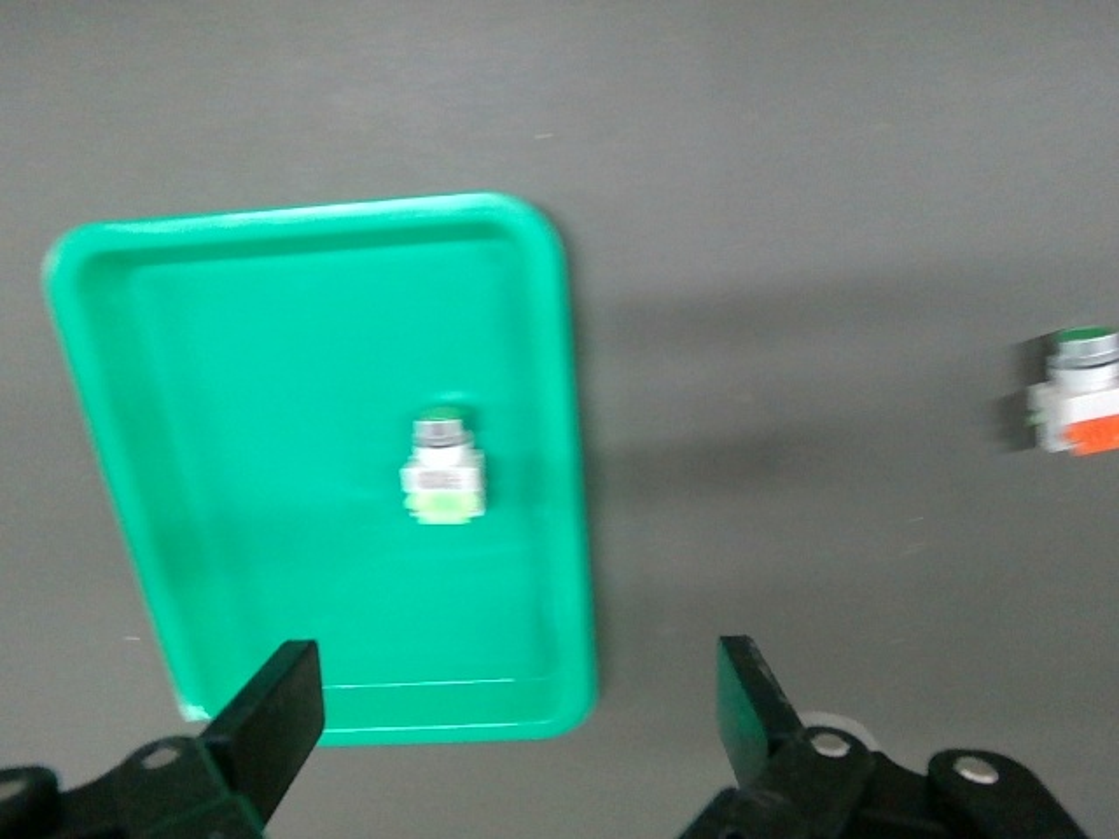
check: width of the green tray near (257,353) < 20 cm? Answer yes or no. No.
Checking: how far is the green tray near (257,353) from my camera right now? It's about 38.1 cm away.
